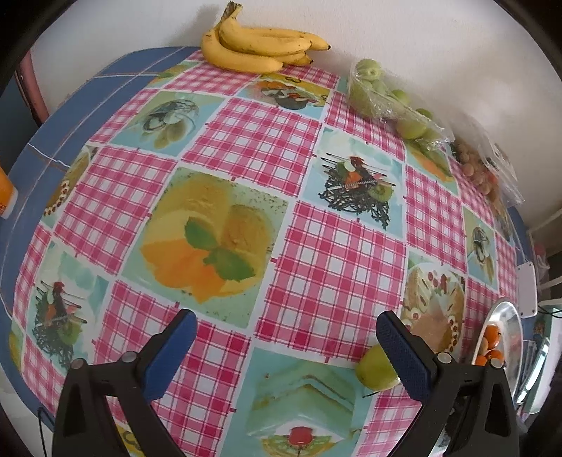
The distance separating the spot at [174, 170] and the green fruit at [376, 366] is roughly 243 millimetres.
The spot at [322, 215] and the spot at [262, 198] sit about 56 millimetres from each other.
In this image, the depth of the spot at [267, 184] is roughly 195 millimetres.
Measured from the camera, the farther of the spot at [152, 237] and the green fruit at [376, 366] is the spot at [152, 237].
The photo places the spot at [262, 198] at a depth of 189 millimetres.
